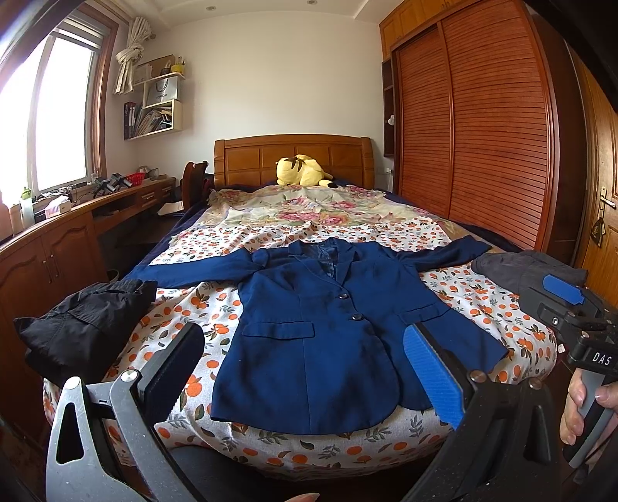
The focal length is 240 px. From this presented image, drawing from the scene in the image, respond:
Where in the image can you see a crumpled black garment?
(85, 324)

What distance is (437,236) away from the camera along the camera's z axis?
2.937ft

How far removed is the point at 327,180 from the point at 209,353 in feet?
5.608

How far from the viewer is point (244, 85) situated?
1743 millimetres

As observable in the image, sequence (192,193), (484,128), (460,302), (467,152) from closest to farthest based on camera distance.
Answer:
1. (460,302)
2. (484,128)
3. (467,152)
4. (192,193)

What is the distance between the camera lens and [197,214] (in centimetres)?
131.9

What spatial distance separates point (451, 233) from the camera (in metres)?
0.889

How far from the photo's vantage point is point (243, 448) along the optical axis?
243 mm

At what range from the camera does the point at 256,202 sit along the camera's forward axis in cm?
164.9

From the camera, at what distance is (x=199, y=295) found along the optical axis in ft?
1.781

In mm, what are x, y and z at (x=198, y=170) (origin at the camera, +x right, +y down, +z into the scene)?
(-712, -606, 1427)

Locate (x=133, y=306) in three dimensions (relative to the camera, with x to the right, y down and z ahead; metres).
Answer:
(-0.366, 0.100, 0.412)

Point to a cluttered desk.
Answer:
(77, 212)

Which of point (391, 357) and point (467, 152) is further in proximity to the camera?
point (467, 152)

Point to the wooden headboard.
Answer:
(251, 158)

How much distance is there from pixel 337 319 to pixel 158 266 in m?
0.615

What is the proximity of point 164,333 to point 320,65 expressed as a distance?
2457 mm

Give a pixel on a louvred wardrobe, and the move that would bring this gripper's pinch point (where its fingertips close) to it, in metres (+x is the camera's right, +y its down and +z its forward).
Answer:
(483, 128), offset (0.907, -0.699, 0.670)

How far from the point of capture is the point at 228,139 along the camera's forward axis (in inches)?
76.12

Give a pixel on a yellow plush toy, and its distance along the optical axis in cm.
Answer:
[303,172], 183.4 cm

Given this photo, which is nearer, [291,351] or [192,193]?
[291,351]

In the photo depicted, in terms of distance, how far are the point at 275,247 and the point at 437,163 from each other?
121.8cm

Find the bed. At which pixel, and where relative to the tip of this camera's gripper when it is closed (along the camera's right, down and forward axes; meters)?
[216,301], offset (-0.208, 0.066, 0.412)
